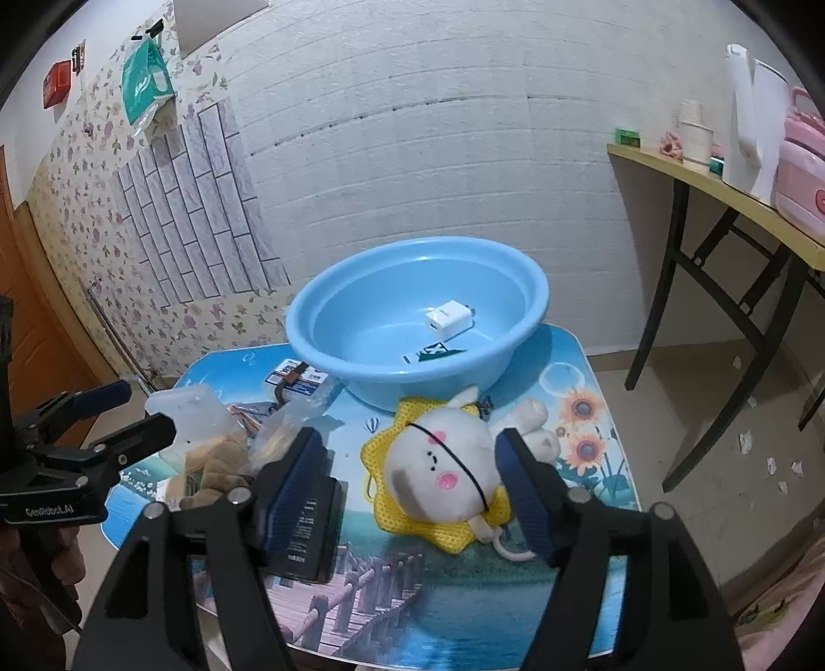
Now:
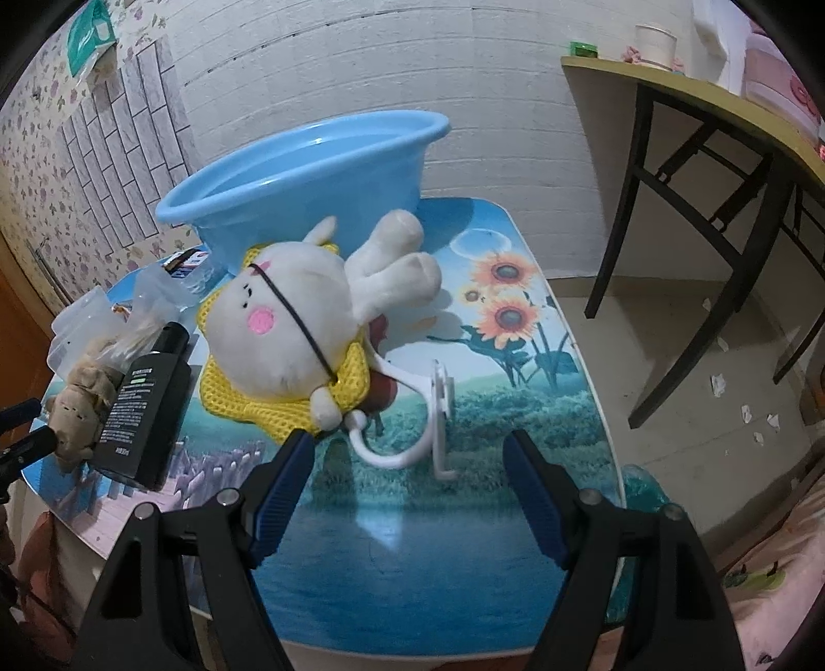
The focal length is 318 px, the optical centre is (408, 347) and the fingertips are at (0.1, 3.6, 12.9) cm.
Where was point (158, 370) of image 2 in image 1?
[319, 492]
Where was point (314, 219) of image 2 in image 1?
[456, 385]
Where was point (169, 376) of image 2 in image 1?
[330, 496]
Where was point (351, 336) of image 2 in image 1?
[498, 482]
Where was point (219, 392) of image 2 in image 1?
[390, 515]
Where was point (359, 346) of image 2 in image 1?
[503, 488]
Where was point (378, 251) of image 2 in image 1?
[519, 426]
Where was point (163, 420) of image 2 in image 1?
[328, 531]
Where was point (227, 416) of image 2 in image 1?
[396, 532]
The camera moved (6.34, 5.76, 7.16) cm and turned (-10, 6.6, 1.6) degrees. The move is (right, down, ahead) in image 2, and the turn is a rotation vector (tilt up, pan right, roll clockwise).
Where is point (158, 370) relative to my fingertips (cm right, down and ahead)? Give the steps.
In image 1: (319, 492)
Lens distortion: too large to triangulate
Depth by eye ≈ 15.1 cm
Right of the camera ≈ -15.5 cm
Down from the camera ≈ 1.4 cm
Offset = (right, down, depth) − fingertips = (-15.5, 1.4, 15.1) − (0.1, 3.6, 12.9) = (-15.6, -2.2, 2.2) cm
If I closed now, would that point be between the fingertips? no
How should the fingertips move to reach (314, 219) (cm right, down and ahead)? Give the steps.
In image 1: (456, 385)
Lens distortion: too large to triangulate
Depth by eye ≈ 16.3 cm
Right of the camera ≈ -5.3 cm
Down from the camera ≈ -7.2 cm
Offset = (right, down, depth) − fingertips = (-5.3, -7.2, 16.3) − (0.1, 3.6, 12.9) = (-5.4, -10.8, 3.4) cm
If I closed now, would that point be between the fingertips? no
